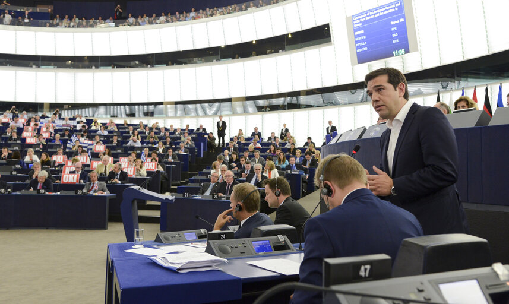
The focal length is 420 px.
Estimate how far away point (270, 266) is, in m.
2.143
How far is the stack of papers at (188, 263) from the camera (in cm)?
202.5
